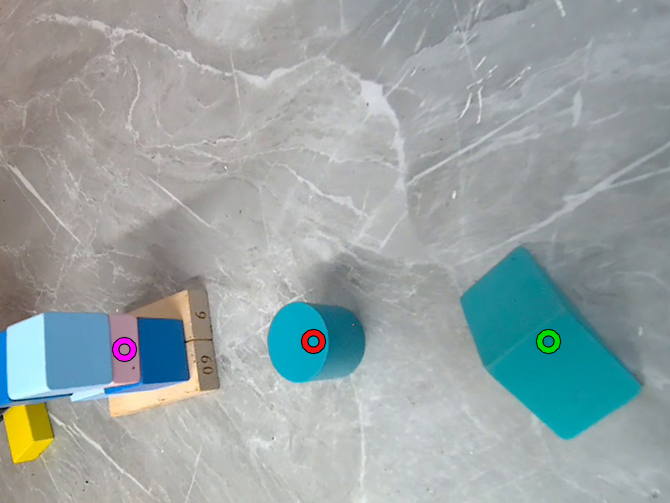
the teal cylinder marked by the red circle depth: 8 inches.
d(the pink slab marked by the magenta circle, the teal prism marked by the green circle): 7 inches.
